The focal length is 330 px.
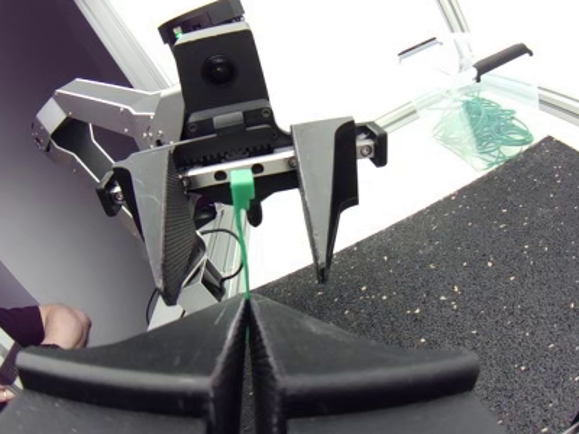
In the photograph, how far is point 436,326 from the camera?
11.98 inches

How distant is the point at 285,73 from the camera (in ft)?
2.377

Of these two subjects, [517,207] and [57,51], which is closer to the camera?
[517,207]

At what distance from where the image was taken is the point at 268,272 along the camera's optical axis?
22.04 inches

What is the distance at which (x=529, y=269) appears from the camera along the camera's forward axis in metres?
0.284

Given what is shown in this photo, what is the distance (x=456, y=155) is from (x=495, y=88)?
6.66 inches

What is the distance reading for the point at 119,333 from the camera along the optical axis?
1421 millimetres

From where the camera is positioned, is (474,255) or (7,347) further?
(474,255)

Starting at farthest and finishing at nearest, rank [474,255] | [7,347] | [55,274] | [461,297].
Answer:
[55,274] → [474,255] → [461,297] → [7,347]

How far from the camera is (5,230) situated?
1017mm

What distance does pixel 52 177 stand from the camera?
1407 mm

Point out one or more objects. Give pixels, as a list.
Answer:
- transparent bin [475, 109]
- tie [241, 201]

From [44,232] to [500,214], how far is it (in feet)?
5.461

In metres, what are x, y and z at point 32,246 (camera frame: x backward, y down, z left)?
(-1.138, 0.137, 1.137)

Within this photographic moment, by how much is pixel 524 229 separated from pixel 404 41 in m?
0.576

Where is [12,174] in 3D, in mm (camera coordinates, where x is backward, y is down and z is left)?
(-1152, -207, 1313)

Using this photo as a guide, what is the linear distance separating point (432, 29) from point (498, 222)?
580 millimetres

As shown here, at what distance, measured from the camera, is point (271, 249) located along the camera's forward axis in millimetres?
618
